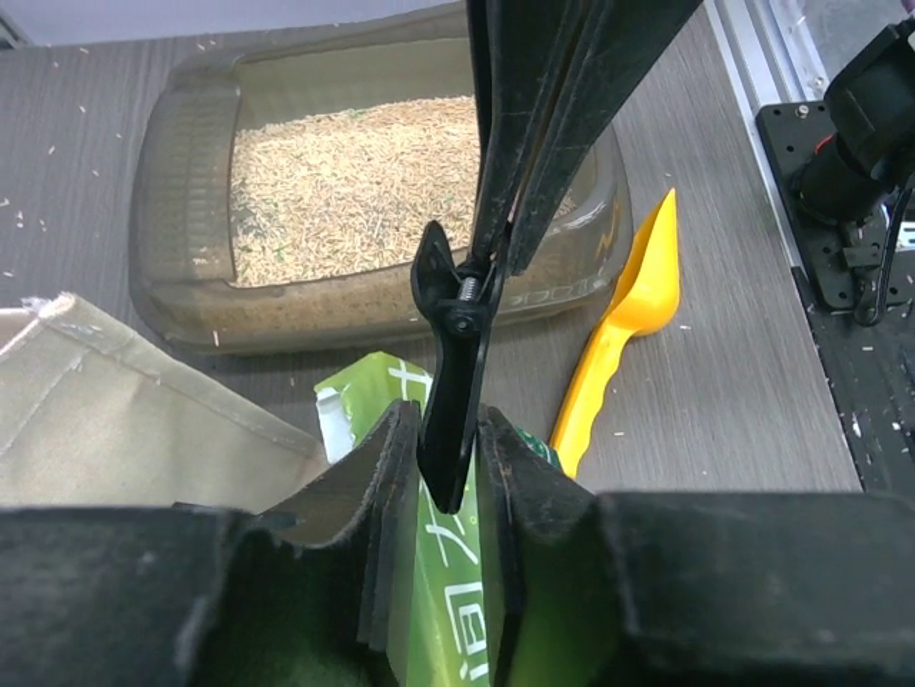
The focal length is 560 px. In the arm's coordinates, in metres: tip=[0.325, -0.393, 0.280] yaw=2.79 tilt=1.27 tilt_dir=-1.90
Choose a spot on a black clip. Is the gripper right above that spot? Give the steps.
Black clip: at (459, 296)
Going straight down, the gripper lands at: (446, 415)
Gap right in the image ≈ 0.004 m
Gap up in the image ≈ 0.024 m
Image right, in the arm's axes = (cos(yaw), sin(yaw)) = (cos(2.79), sin(2.79)) = (-0.939, 0.344)
Image up, in the arm's axes = (-sin(yaw), cos(yaw)) = (-0.344, -0.939)
Move = gap right × image right + gap up × image up = 0.004 × (-0.939, 0.344) + 0.024 × (-0.344, -0.939) = (-0.012, -0.021) m
Target = tip + move = (0.325, -0.393) + (-0.012, -0.021) = (0.313, -0.414) m
Distance to move = √((-0.012)² + (-0.021)²) = 0.024 m
Lined up (within 0.02 m)? 0.024 ≥ 0.02, so no
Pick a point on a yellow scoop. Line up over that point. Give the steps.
Yellow scoop: at (646, 299)
Going straight down, the gripper lands at: (446, 415)
Gap right in the image ≈ 0.123 m
Gap up in the image ≈ 0.136 m
Image right, in the arm's axes = (cos(yaw), sin(yaw)) = (cos(2.79), sin(2.79)) = (-0.939, 0.344)
Image up, in the arm's axes = (-sin(yaw), cos(yaw)) = (-0.344, -0.939)
Move = gap right × image right + gap up × image up = 0.123 × (-0.939, 0.344) + 0.136 × (-0.344, -0.939) = (-0.162, -0.085) m
Target = tip + move = (0.325, -0.393) + (-0.162, -0.085) = (0.163, -0.478) m
Distance to move = √((-0.162)² + (-0.085)²) = 0.183 m
Lined up before moving (within 0.02 m)? 0.183 ≥ 0.02, so no
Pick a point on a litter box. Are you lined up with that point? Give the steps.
Litter box: at (411, 56)
Going straight down, the gripper lands at: (446, 415)
Gap right in the image ≈ -0.045 m
Gap up in the image ≈ 0.367 m
Image right, in the arm's axes = (cos(yaw), sin(yaw)) = (cos(2.79), sin(2.79)) = (-0.939, 0.344)
Image up, in the arm's axes = (-sin(yaw), cos(yaw)) = (-0.344, -0.939)
Move = gap right × image right + gap up × image up = -0.045 × (-0.939, 0.344) + 0.367 × (-0.344, -0.939) = (-0.084, -0.360) m
Target = tip + move = (0.325, -0.393) + (-0.084, -0.360) = (0.241, -0.753) m
Distance to move = √((-0.084)² + (-0.360)²) = 0.370 m
Lined up (within 0.02 m)? 0.370 ≥ 0.02, so no
